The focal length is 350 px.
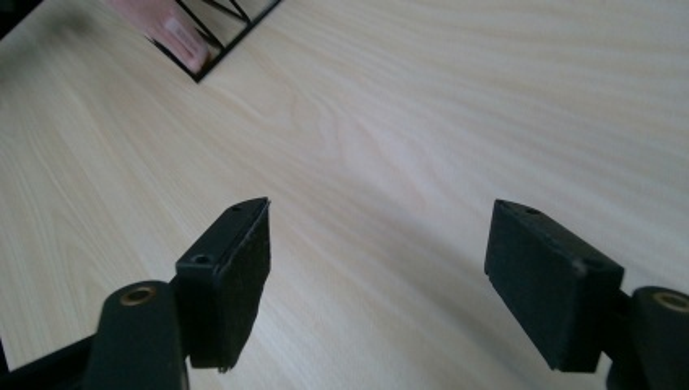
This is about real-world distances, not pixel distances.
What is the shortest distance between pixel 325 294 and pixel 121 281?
0.142 m

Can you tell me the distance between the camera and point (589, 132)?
0.164 m

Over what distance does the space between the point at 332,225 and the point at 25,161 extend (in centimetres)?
31.7

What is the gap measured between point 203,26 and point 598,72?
28.6cm

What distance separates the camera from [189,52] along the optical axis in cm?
26.3

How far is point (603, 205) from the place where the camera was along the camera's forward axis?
150 mm

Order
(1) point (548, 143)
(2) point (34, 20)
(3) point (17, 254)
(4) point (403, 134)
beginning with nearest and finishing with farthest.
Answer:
(1) point (548, 143)
(4) point (403, 134)
(3) point (17, 254)
(2) point (34, 20)

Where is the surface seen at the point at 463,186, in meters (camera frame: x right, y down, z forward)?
(0.059, -0.004, 0.173)

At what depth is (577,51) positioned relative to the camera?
0.597 feet

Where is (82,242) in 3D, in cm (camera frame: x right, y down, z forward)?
(-18.8, 3.4, 25.1)

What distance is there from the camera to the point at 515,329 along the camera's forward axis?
14.2 cm

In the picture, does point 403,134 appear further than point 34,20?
No

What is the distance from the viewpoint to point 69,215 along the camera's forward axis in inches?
10.60

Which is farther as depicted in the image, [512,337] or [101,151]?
[101,151]

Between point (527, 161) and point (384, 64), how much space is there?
4.17 inches

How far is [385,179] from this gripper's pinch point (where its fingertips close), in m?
0.080

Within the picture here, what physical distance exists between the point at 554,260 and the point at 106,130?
340 millimetres

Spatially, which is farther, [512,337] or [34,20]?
[34,20]

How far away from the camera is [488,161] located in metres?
0.174

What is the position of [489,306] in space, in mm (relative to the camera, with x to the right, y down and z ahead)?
(62, 47, 149)

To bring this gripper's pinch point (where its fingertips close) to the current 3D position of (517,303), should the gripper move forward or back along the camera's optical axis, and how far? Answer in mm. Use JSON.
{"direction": "back", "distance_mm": 25}

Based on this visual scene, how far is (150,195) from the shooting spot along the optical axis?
24.7cm

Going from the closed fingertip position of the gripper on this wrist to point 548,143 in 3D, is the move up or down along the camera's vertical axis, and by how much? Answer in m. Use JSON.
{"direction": "up", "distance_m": 0.031}

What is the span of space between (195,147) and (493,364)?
22.4 centimetres

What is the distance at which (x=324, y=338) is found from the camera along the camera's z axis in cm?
16.7

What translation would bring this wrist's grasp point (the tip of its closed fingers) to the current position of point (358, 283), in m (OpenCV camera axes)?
(-0.002, 0.037, 0.060)

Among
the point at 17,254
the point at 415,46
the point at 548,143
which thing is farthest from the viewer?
the point at 17,254
